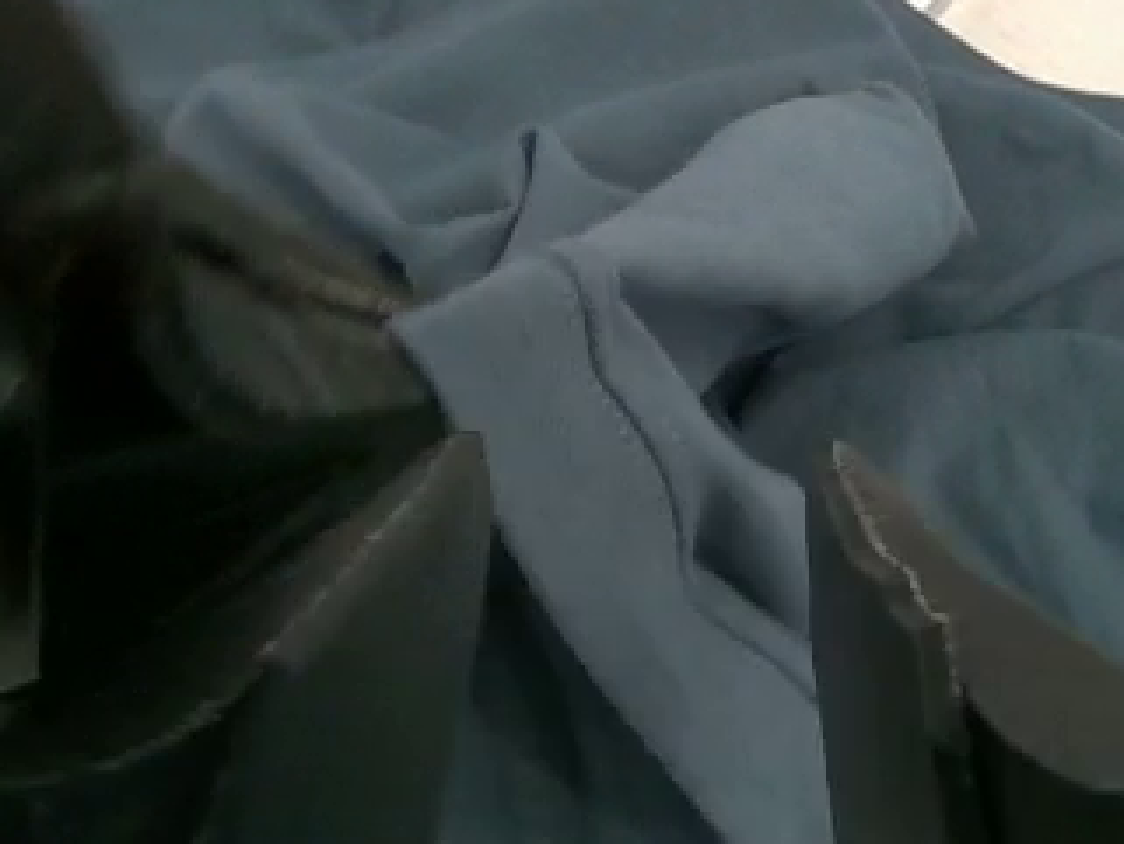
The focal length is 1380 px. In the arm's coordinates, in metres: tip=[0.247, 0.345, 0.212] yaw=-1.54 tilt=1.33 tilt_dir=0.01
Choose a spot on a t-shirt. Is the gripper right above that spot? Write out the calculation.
T-shirt: pixel (1087, 306)
Where the gripper would land: (636, 559)
Error right in the image ≈ 0.111 m
Error up in the image ≈ 0.099 m
Image right, in the arm's axes = (cos(yaw), sin(yaw)) = (cos(-1.54), sin(-1.54)) = (0.031, -1.000)
Image up, in the arm's axes = (-sin(yaw), cos(yaw)) = (1.000, 0.031)
Move = error right × image right + error up × image up = 0.111 × (0.031, -1.000) + 0.099 × (1.000, 0.031) = (0.102, -0.108) m
New position = tip + move = (0.247, 0.345) + (0.102, -0.108) = (0.349, 0.237) m
Distance to move = √(0.102² + (-0.108)²) = 0.149 m
Lined up (within 0.02 m)? 0.149 ≥ 0.02, so no
